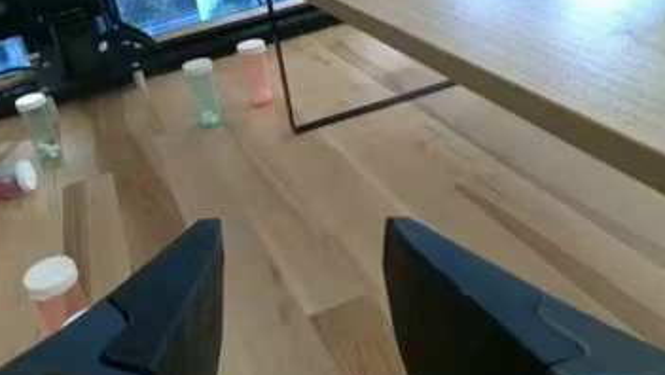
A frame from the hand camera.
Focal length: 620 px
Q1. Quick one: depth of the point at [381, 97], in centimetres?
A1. About 57.1 cm.

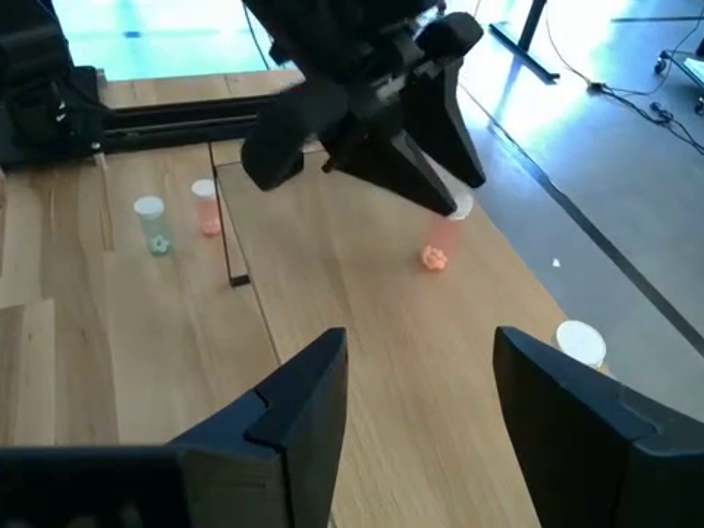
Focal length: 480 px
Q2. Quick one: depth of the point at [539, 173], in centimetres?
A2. About 214.8 cm.

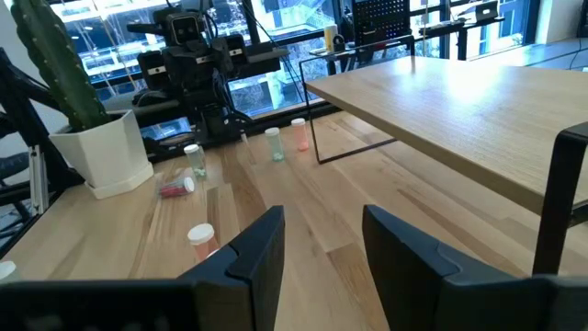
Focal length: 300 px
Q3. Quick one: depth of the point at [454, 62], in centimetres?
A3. About 40.6 cm.

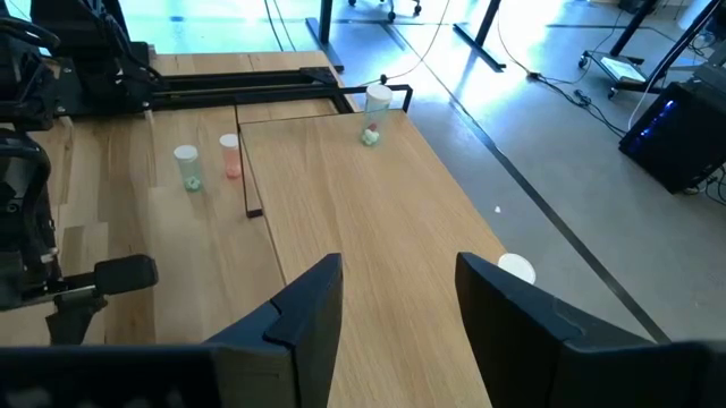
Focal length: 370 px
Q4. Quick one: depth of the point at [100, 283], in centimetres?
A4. About 28.9 cm.

